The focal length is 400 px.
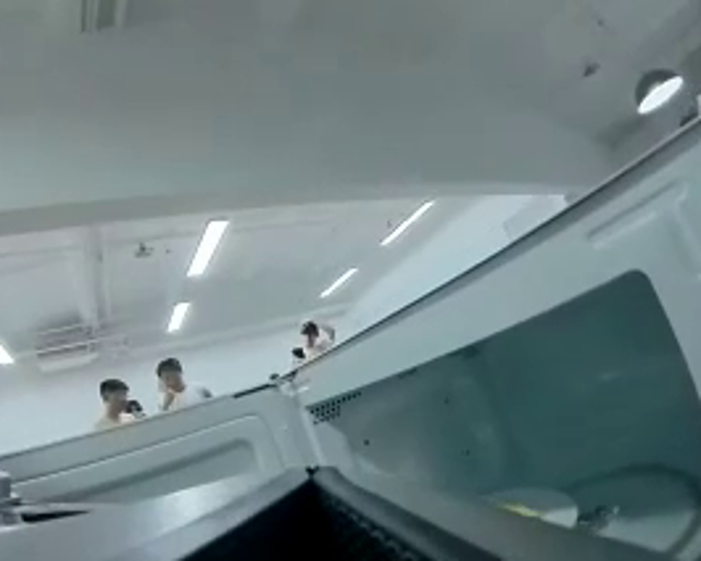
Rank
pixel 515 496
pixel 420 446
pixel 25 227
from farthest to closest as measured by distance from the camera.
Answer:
1. pixel 25 227
2. pixel 420 446
3. pixel 515 496

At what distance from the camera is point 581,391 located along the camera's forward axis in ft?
1.26

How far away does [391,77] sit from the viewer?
3060mm

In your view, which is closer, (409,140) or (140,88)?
(140,88)

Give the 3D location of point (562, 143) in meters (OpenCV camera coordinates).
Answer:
(2.598, -1.657, 4.457)

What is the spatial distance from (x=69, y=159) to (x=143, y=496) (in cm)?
197.9

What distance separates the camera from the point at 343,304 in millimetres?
6743

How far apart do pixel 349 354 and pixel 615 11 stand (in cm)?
492.2

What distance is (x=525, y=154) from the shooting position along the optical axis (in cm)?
386.4

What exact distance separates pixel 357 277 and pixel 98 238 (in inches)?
152.10

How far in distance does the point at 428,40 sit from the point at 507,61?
103.0cm

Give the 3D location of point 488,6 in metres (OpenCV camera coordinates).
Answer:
(1.213, -2.334, 2.951)

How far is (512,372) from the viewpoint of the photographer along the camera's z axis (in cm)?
44.8

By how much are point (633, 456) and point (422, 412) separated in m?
0.22

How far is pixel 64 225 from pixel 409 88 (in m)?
2.74

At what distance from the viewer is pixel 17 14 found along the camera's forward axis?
1580 millimetres

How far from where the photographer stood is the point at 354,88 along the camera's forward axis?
2798mm

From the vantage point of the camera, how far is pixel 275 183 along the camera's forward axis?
2212mm

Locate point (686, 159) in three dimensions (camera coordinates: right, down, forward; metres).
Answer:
(0.115, -0.041, 0.112)

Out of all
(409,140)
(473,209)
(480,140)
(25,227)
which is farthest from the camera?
(473,209)

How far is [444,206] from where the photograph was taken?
17.567 ft

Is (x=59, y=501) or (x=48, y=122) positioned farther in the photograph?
(x=48, y=122)

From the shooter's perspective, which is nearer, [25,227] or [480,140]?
[25,227]
